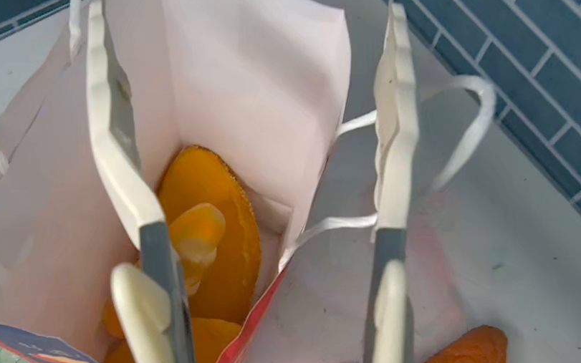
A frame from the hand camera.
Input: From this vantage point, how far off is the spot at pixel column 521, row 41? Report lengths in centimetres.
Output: 56.9 cm
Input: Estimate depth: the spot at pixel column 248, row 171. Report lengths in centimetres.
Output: 37.6 cm
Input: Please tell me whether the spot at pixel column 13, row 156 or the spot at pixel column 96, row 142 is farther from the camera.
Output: the spot at pixel column 13, row 156
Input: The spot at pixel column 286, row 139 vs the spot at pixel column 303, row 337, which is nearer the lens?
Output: the spot at pixel column 286, row 139
